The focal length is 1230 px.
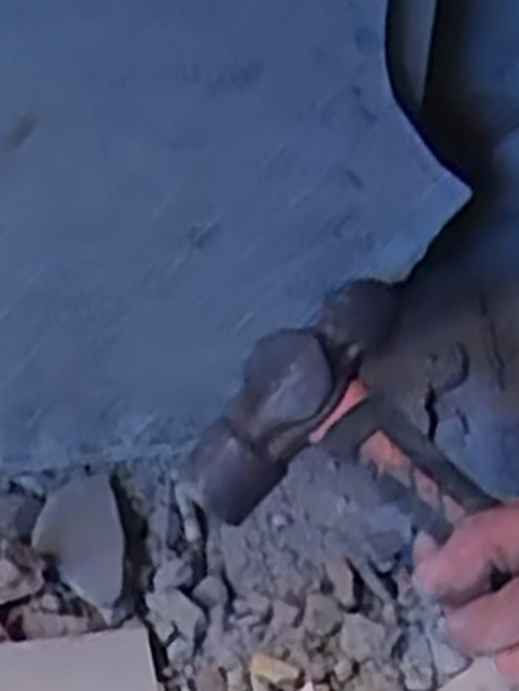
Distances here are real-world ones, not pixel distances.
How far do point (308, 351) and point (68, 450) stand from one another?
211 millimetres

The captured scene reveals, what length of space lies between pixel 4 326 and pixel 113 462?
0.105 m

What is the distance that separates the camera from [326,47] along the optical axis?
61.7 centimetres

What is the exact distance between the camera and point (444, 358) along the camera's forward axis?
0.724 m

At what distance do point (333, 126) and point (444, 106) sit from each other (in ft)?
0.373

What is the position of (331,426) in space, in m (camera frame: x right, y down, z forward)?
(0.030, 0.034, 0.513)

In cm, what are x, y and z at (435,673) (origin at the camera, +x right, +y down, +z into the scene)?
(9.0, 16.5, 61.4)

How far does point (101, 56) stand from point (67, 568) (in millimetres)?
254

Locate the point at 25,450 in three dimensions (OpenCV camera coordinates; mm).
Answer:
(-129, 57, 674)

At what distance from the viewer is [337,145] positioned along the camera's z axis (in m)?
0.644

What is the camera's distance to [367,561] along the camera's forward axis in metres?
0.643

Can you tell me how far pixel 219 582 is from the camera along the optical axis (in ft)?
2.094

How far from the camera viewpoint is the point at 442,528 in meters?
0.485

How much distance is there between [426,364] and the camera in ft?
2.362

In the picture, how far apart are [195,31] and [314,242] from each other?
0.408 feet

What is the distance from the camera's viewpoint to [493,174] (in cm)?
77.4

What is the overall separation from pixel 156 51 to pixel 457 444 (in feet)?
0.863

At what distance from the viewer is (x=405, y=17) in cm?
63.4
